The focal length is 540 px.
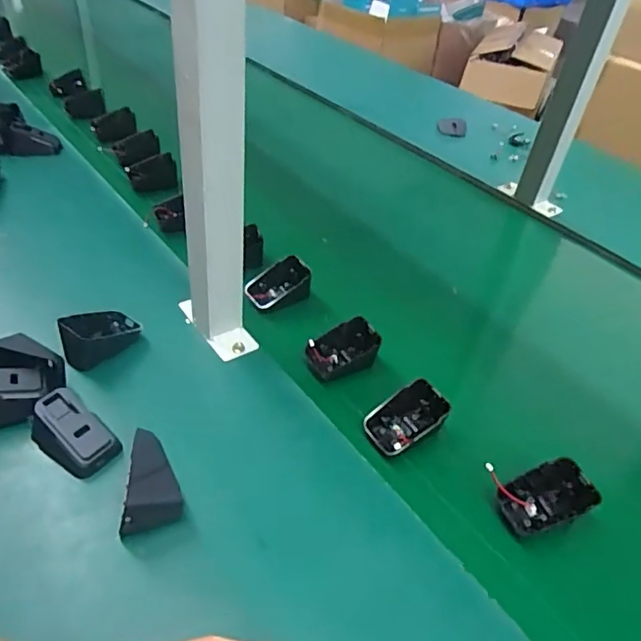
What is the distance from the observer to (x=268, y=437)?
0.492 meters

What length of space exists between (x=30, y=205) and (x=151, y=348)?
0.312m

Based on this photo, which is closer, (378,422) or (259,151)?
(378,422)

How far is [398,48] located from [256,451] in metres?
2.048

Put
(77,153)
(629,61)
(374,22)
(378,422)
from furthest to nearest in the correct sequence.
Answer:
(374,22) → (629,61) → (77,153) → (378,422)

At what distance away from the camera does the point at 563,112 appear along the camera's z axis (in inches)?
30.40

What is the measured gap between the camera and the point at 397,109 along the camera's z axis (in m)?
1.169

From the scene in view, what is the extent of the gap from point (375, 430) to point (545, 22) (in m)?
2.522

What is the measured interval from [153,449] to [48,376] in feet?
0.419

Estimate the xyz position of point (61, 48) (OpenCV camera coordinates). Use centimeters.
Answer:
(-91.1, -95.9, 190.8)

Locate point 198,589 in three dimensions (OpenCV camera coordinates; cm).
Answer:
(-8.4, 18.5, 37.3)

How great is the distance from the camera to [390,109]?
1165mm

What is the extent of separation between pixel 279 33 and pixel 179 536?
4.949 feet

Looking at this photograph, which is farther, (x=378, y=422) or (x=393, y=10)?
(x=393, y=10)

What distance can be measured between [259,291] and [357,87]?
88.6cm

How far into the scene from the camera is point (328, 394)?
1.741 feet

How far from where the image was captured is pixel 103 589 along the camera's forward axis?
0.361m

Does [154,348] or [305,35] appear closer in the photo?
[154,348]

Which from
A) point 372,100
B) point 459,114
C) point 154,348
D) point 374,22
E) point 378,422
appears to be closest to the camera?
point 378,422

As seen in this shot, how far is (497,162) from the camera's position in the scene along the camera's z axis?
3.350 feet

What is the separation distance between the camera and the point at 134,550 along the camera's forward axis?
1.266 ft

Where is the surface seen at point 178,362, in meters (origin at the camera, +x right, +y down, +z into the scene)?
(-0.143, 0.042, 0.542)

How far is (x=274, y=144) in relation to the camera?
40.61 inches
